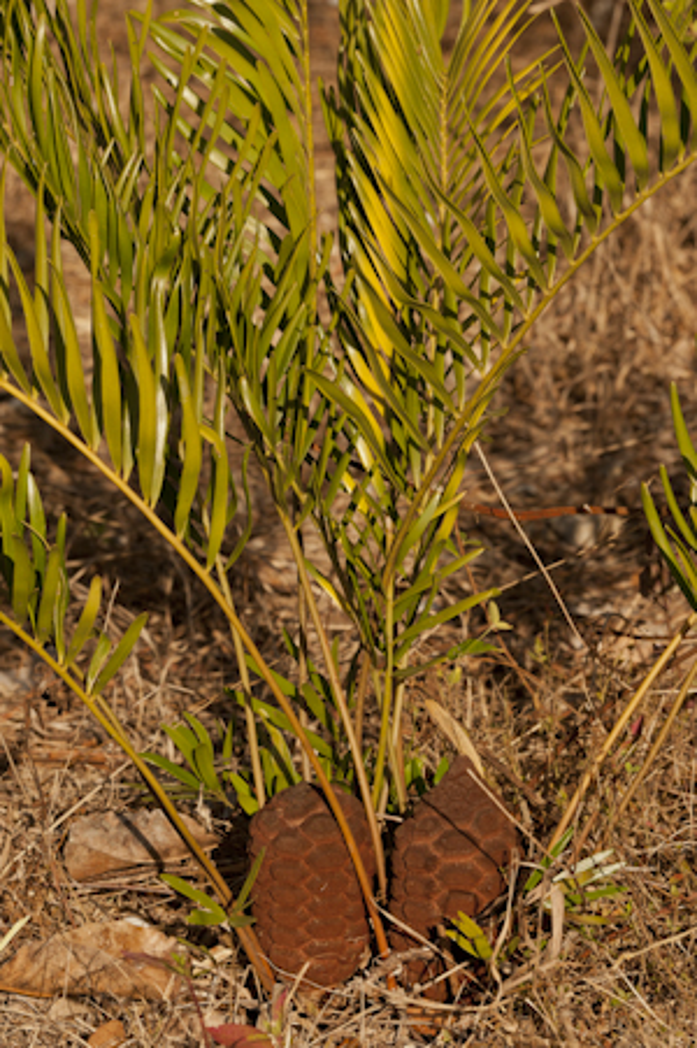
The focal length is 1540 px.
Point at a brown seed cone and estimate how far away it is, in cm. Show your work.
Position in the image: (447, 860)
Opposite edges: (410, 981), (470, 761)
Size in pixels = sqrt((470 - 410)^2 + (981 - 761)^2) = 228 px
True size ≈ 17.2 cm
Depth = focal length * true size / size in pixels = 1540 * 17.2 / 228 = 116.2 cm
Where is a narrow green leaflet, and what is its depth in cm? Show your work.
Position in the image: (119, 654)
Opposite edges: (94, 693), (145, 614)
Size in pixels = sqrt((145 - 94)^2 + (693 - 614)^2) = 94 px
True size ≈ 6.5 cm
Depth = focal length * true size / size in pixels = 1540 * 6.5 / 94 = 106.5 cm
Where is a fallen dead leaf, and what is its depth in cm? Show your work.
Position in the image: (126, 842)
Opposite edges: (63, 853), (214, 835)
Size in pixels = sqrt((214 - 63)^2 + (853 - 835)^2) = 152 px
True size ≈ 13.2 cm
Depth = focal length * true size / size in pixels = 1540 * 13.2 / 152 = 133.7 cm
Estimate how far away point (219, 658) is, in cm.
168.8
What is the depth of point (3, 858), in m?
1.316
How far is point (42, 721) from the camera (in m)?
1.581
